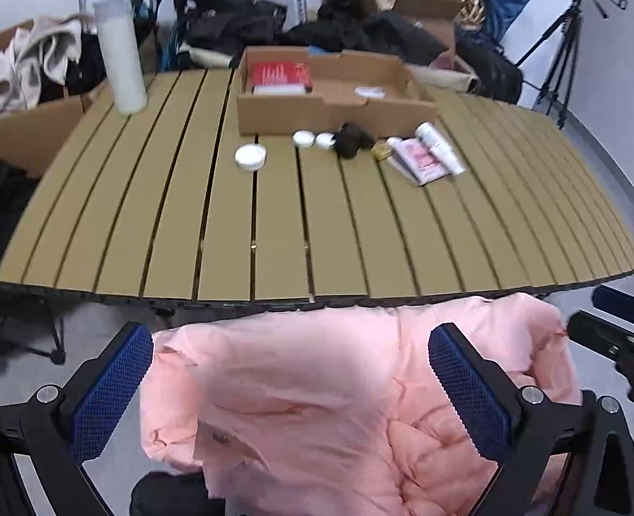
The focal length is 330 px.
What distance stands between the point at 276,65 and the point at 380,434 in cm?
59.8

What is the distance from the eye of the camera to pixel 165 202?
14.51 inches

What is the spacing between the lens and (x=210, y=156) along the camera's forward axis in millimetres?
424

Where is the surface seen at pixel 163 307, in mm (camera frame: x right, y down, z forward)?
(-154, 53, 304)

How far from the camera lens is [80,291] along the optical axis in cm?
28.7

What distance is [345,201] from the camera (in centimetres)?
40.1

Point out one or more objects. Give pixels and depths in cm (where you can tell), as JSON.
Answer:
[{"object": "tripod", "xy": [563, 46]}, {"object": "tall white bottle", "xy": [121, 50], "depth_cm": 37.3}]

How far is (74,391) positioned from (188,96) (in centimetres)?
58.9

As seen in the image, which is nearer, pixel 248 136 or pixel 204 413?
pixel 204 413

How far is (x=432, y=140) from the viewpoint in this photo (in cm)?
44.6

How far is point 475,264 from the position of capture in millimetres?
375

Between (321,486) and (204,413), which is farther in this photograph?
(204,413)

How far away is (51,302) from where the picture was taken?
0.701 meters

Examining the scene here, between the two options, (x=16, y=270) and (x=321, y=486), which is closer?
(x=321, y=486)

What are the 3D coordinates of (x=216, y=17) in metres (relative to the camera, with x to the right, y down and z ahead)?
(-0.234, -0.582, 0.614)

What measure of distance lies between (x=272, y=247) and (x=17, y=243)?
349 millimetres

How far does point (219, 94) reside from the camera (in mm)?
525

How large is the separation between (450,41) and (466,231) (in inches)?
26.66
